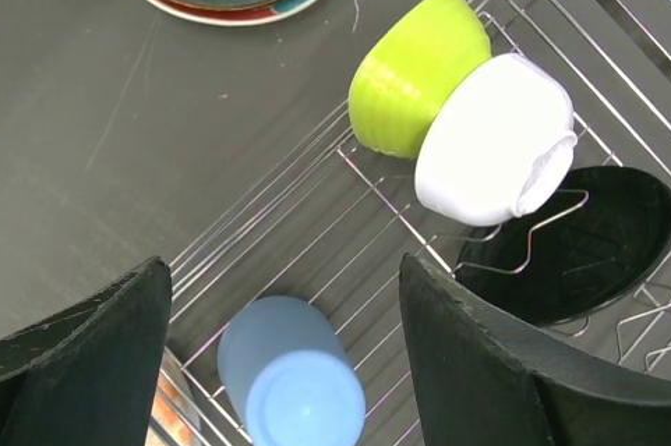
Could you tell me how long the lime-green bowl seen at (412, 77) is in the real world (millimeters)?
104 mm, roughly.
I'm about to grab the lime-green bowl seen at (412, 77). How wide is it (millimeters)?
Maybe 51 mm.
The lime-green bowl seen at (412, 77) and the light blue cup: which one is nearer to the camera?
The light blue cup, it seems.
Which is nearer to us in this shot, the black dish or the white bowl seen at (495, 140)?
The white bowl, by the look of it.
